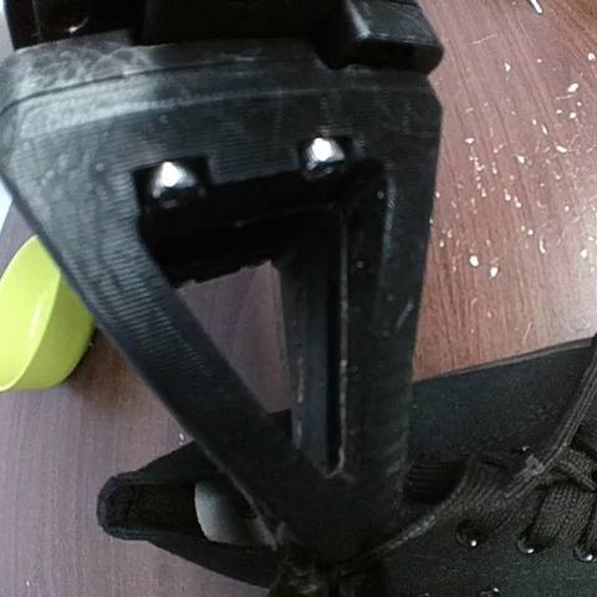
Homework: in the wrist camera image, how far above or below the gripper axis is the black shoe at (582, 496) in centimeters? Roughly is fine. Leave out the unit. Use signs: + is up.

+1

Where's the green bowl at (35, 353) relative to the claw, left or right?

left

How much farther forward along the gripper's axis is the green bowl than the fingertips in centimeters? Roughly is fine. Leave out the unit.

11

